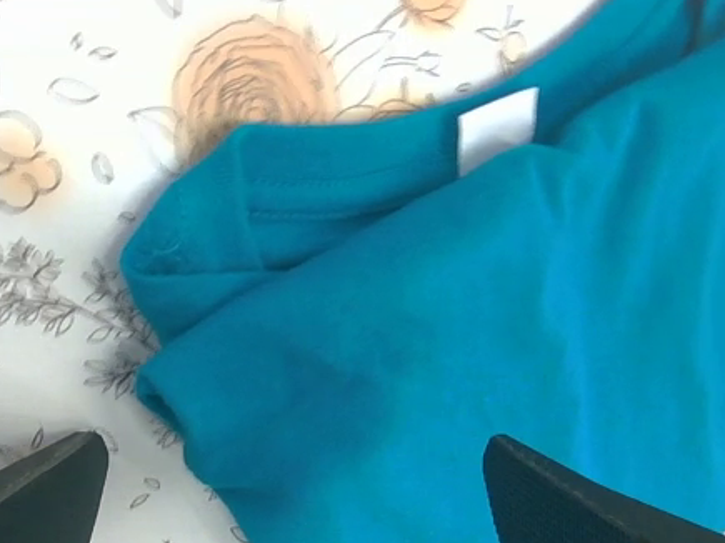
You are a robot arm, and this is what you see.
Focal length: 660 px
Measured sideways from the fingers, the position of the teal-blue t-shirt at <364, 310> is 0.018 meters right.
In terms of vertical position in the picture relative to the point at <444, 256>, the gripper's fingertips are further down.
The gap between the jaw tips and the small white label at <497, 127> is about 0.103 meters.
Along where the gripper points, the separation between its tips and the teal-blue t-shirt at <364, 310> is 0.027 meters.
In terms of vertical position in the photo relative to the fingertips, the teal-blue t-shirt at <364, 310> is further up.
